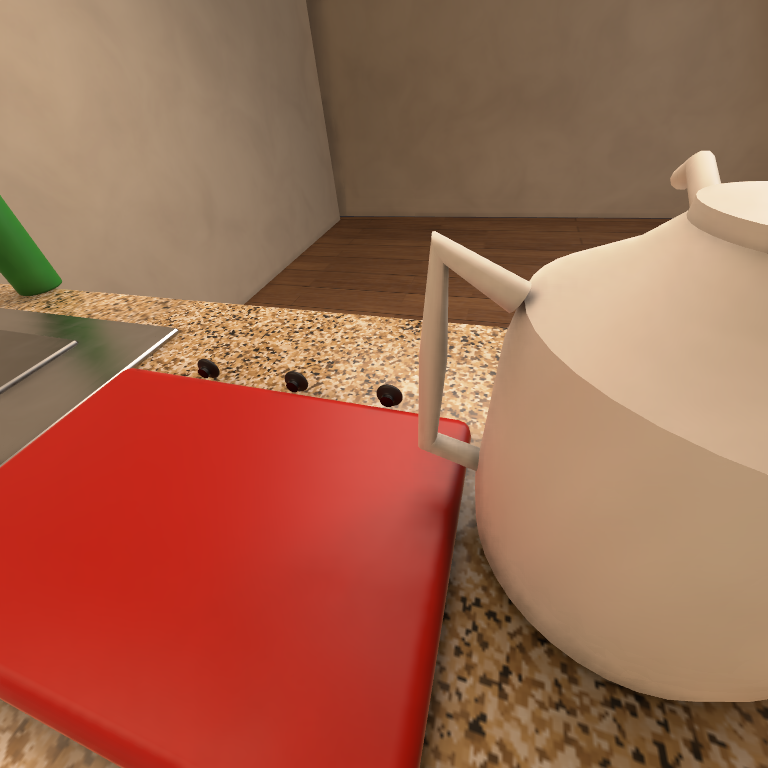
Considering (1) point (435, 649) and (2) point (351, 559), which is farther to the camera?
(2) point (351, 559)

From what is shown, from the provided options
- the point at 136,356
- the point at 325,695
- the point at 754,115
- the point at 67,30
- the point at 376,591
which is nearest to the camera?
the point at 325,695

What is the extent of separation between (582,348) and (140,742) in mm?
268

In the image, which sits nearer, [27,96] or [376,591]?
[376,591]

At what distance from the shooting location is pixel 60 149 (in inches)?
55.34

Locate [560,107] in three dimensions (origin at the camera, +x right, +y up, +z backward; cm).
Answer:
(140.4, 220.0, -282.6)

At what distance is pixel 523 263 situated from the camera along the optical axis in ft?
8.735

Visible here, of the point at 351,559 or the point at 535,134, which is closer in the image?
the point at 351,559

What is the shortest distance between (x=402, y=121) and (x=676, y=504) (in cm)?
390.8

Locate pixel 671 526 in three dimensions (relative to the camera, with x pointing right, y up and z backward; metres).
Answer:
(0.087, -0.043, -0.107)

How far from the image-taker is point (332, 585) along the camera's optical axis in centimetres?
21.7

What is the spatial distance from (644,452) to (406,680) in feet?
0.537

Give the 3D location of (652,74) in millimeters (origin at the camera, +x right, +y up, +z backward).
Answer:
(1941, 2238, -2568)

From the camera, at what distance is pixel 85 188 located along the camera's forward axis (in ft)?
4.941

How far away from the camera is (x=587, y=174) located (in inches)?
120.29

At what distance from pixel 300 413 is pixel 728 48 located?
3.901m

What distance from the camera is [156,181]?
180.1cm

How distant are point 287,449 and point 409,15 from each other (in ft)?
12.434

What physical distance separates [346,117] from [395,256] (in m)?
1.517

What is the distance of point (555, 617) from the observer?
0.175 meters

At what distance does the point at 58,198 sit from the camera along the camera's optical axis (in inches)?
55.93

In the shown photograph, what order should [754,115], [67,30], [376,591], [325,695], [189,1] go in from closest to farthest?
[325,695]
[376,591]
[67,30]
[189,1]
[754,115]

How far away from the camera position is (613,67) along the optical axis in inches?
102.42
